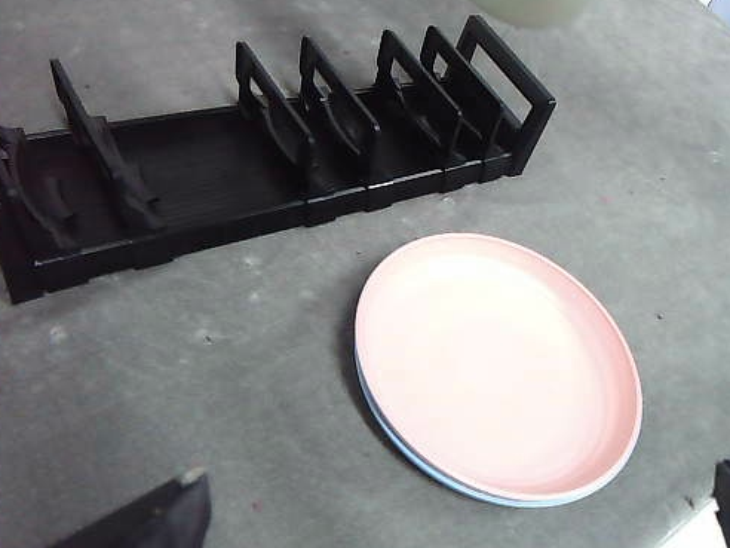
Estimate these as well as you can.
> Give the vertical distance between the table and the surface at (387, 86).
24 millimetres
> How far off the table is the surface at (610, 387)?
16 millimetres
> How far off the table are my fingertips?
258 millimetres
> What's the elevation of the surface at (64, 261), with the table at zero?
21 millimetres
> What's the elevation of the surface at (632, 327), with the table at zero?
0 millimetres
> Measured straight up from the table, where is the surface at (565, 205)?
0 millimetres
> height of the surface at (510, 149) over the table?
23 millimetres
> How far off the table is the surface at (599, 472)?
25 millimetres
